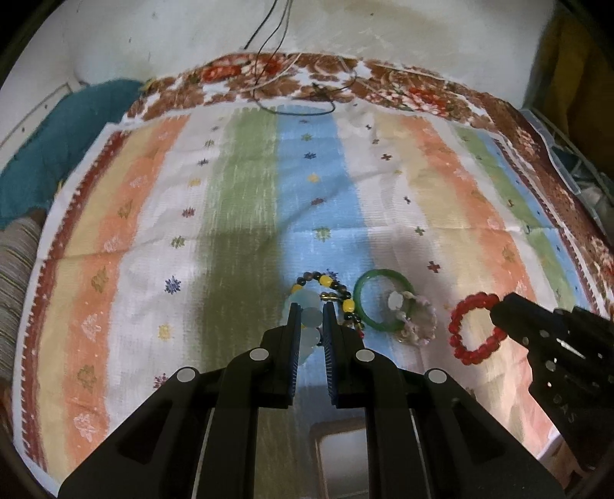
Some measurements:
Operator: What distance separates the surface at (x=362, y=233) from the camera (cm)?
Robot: around 30.1 centimeters
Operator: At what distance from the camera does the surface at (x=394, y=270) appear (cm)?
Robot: around 27.5 centimeters
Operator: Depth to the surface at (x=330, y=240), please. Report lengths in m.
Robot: around 0.293 meters
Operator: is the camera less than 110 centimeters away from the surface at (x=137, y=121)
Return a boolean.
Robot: true
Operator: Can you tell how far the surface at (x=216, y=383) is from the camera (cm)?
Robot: around 6.5 centimeters
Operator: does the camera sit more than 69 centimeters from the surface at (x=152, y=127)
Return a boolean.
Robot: false
